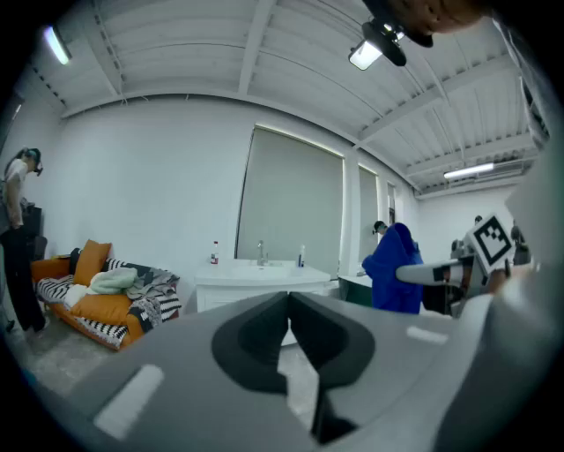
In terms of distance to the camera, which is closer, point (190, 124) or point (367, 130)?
point (190, 124)

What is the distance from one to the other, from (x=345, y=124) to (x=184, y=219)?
258.6 cm

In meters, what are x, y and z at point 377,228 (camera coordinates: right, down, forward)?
(1.824, 0.055, 2.258)

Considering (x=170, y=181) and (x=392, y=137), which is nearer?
(x=170, y=181)

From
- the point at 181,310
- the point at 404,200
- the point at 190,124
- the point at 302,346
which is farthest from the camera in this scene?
the point at 404,200

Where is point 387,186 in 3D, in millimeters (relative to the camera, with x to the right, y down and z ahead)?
(2261, -843, 2400)

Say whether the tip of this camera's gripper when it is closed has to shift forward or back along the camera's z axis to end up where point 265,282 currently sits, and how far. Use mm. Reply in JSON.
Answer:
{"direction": "forward", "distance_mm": 732}

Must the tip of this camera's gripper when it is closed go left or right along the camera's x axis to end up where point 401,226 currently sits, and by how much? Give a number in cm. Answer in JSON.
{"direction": "right", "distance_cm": 20.0}

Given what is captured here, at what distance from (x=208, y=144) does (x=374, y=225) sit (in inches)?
116.37

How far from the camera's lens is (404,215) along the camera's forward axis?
2.559 metres

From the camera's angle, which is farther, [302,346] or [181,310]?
[181,310]

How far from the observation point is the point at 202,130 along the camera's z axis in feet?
3.938

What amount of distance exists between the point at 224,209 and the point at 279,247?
0.774 m

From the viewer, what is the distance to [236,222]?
4.314ft

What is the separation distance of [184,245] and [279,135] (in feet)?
5.989

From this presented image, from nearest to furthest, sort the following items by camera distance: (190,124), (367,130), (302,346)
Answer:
(302,346) → (190,124) → (367,130)

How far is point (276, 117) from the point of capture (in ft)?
5.053

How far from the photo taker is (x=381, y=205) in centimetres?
234.4

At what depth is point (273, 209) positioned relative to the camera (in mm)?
1593

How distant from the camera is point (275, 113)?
1534mm

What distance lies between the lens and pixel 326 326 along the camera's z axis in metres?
0.063

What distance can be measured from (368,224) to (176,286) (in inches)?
117.01

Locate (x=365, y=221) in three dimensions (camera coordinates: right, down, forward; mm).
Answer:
(1489, -77, 2193)

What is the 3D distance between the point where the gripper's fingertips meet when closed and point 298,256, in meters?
1.616

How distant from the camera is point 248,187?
4.921ft

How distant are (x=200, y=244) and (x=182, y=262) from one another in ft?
0.854

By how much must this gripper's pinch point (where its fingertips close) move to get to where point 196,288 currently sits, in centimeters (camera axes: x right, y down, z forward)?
(-56.0, 34.8, 60.4)
